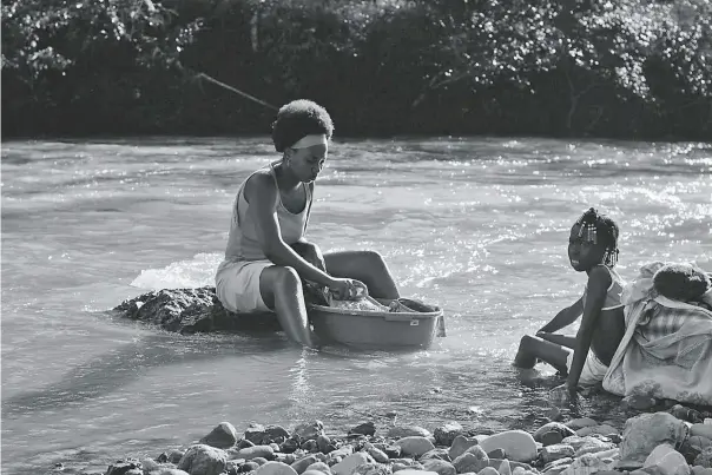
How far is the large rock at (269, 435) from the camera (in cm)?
454.3
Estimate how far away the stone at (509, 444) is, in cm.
433.6
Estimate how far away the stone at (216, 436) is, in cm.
453.5
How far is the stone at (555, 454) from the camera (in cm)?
428.5
